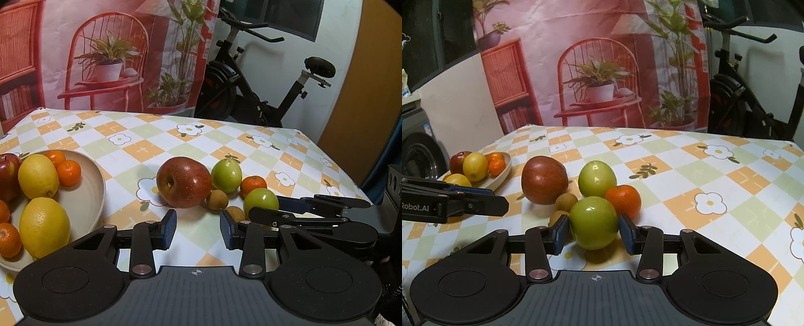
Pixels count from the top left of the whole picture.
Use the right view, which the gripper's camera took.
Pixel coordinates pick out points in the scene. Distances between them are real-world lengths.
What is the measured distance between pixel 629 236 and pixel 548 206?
15.2 centimetres

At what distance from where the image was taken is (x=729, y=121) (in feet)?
3.080

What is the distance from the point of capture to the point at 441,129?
0.964 m

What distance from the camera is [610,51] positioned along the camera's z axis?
29.86 inches

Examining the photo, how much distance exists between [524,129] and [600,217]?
0.578 meters

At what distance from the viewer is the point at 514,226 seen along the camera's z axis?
0.210 metres

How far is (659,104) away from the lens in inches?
37.21

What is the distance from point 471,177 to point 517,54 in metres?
0.683

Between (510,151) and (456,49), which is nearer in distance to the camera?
(510,151)

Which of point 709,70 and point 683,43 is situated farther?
point 709,70

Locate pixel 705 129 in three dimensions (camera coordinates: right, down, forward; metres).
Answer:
(0.745, -0.314, 1.075)

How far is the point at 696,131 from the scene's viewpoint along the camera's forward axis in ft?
3.512

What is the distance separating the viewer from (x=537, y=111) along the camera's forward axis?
0.833m

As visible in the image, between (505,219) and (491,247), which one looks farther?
(505,219)

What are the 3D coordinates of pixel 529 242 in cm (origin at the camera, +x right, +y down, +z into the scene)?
(-3.0, 3.2, 8.1)

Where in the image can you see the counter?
(716, 181)

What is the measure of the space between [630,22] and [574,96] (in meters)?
0.495

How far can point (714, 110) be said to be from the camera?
40.48 inches
